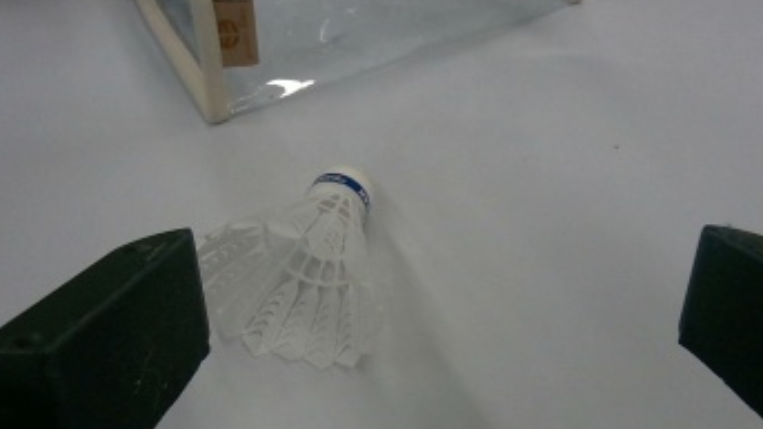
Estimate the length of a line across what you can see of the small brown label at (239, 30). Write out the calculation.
Real size ≈ 1.6 cm
Edges: (219, 33), (254, 29)
Apparent size = sqrt((254 - 219)^2 + (33 - 29)^2) = 35 px
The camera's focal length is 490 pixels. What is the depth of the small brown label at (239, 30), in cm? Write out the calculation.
Depth = focal length * real size / apparent size = 490 * 1.6 / 35 = 22.4 cm
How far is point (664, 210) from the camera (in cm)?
21.9
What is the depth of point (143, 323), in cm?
7.1
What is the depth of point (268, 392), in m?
0.170
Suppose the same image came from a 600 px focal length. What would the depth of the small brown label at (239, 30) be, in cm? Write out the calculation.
Depth = focal length * real size / apparent size = 600 * 1.6 / 35 = 27.4 cm
